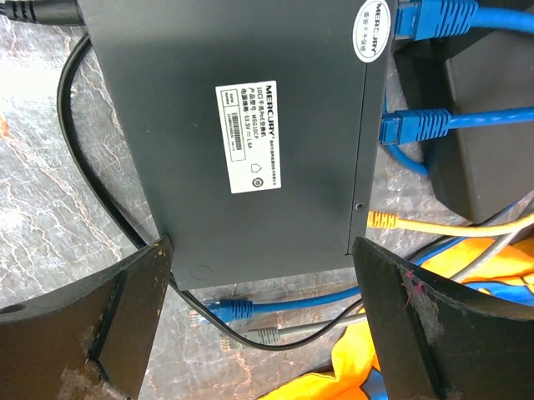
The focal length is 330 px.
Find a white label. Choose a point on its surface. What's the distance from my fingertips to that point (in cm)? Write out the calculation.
Where the fingertips would meet: at (261, 246), depth ≈ 14.9 cm
White label: at (247, 104), depth ≈ 11.9 cm
Ahead = object depth - fingertip depth = 11.9 - 14.9 = -3.0 cm
Right of the fingertips ≈ -0.5 cm
Down from the fingertips ≈ -5.6 cm
Total distance = √(ahead² + right² + down²) = √((-3.0)² + (-0.5)² + (-5.6)²) = 6.4 cm
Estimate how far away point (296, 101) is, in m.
0.121
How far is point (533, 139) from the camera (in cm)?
16.9
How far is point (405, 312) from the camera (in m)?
0.096
